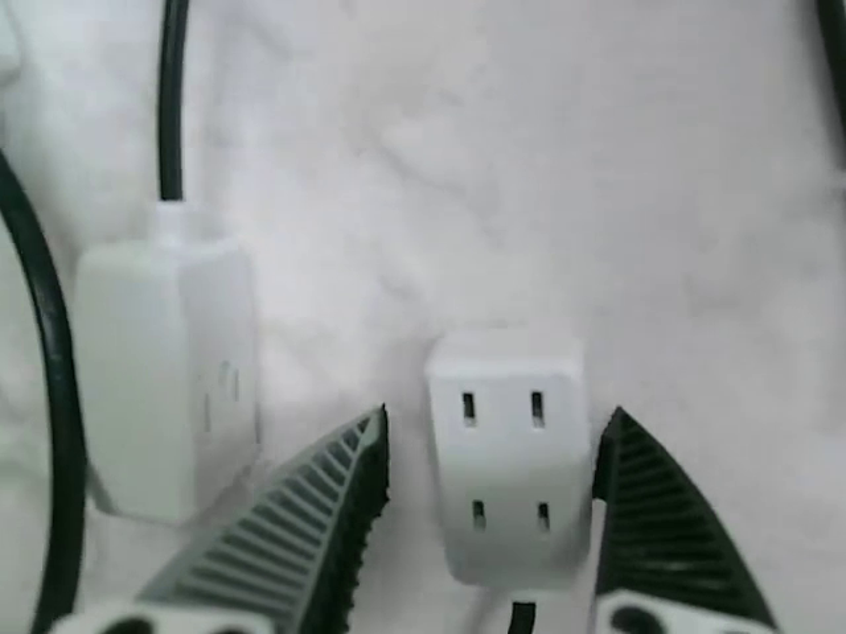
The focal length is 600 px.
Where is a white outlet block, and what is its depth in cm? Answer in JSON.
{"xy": [506, 386], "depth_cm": 11.0}
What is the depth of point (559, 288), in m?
0.12
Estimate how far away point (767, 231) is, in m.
0.11
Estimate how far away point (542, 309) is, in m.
0.12
